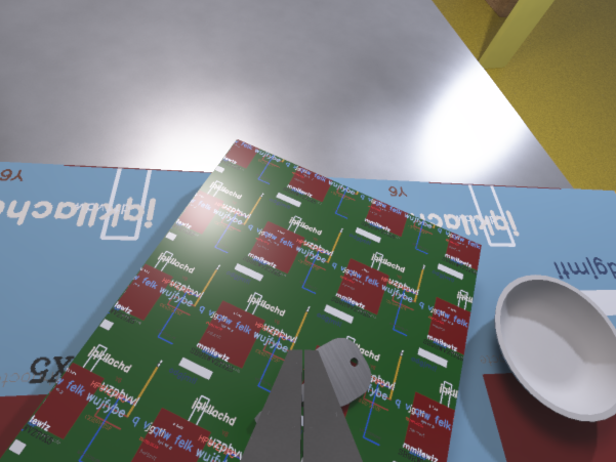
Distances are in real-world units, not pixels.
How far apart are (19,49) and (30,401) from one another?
10.12 inches

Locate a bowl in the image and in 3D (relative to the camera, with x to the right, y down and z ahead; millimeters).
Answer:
(562, 347), at (152, 70, 210)

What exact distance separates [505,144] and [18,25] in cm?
41.2

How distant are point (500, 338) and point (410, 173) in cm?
12.8

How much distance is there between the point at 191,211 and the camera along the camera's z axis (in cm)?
19.0

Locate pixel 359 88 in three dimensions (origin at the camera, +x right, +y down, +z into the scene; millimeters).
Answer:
(45, -125, 300)

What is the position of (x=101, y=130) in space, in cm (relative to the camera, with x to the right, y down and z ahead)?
(-14.3, -7.0, 23.5)

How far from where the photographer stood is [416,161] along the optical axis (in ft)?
0.884

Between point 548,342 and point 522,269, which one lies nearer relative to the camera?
point 548,342

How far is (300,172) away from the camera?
0.705 ft

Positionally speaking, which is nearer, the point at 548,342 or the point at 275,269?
the point at 275,269

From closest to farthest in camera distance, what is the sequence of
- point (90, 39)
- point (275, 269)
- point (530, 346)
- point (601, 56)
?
point (275, 269) < point (530, 346) < point (90, 39) < point (601, 56)

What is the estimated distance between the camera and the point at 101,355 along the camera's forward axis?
0.492 ft

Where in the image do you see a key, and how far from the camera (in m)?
(342, 370), 0.161 m

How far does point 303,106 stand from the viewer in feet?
0.914

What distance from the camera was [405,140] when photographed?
27.8 cm

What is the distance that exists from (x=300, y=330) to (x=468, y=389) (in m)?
0.104

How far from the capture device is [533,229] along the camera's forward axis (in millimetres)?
255

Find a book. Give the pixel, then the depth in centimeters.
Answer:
(241,318), 16.7 centimeters

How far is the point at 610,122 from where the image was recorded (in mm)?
1669
